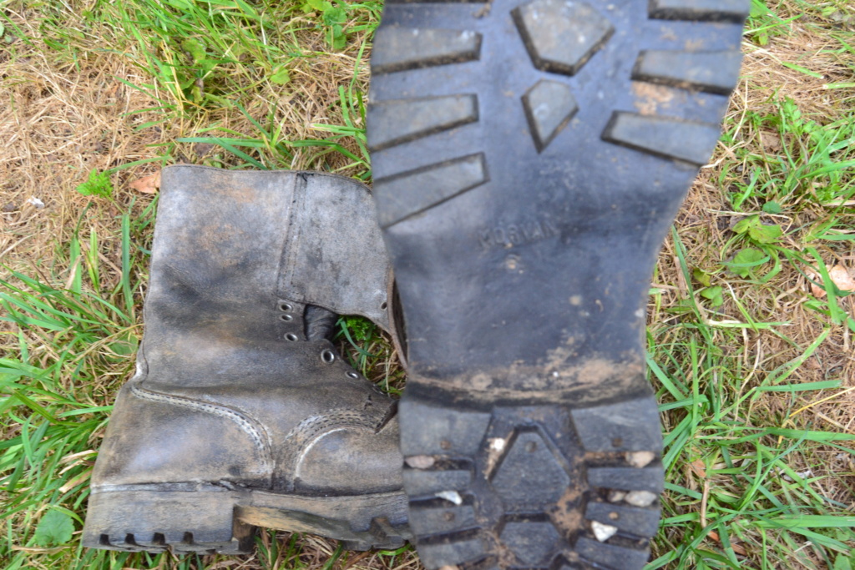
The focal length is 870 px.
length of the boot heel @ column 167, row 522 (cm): 8.8
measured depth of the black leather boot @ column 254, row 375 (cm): 48.3
